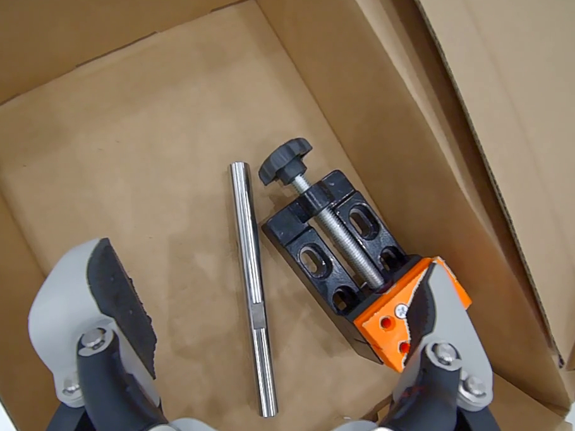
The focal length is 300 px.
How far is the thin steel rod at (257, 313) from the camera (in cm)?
17.7
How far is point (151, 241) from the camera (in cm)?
18.1
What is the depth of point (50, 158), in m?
0.176
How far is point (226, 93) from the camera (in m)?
0.198
